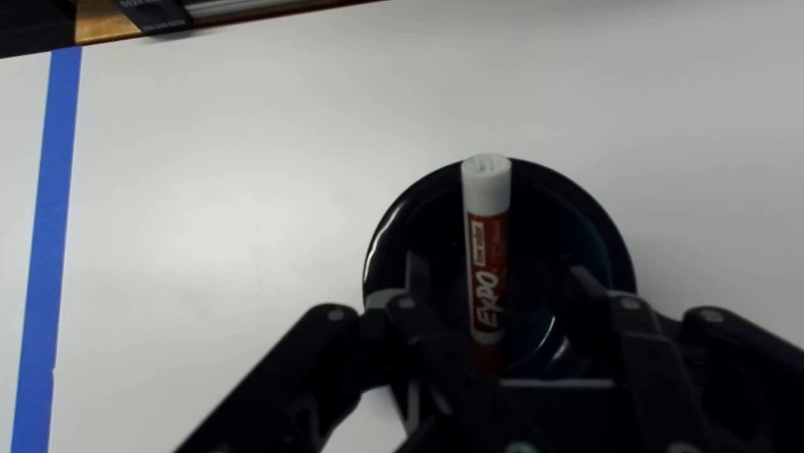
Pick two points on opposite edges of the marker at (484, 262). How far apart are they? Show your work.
True size ≈ 1.7 cm
Endpoints: (466, 262), (507, 262)
Size in pixels = 507 - 466 = 41 px
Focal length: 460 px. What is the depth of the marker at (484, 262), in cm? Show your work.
Depth = focal length × true size / size in pixels = 460 × 1.7 / 41 = 19.1 cm
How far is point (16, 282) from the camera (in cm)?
29.5
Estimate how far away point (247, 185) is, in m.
0.292
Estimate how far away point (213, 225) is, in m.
0.289
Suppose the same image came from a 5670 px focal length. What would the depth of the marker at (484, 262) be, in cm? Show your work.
Depth = focal length × true size / size in pixels = 5670 × 1.7 / 41 = 235.1 cm
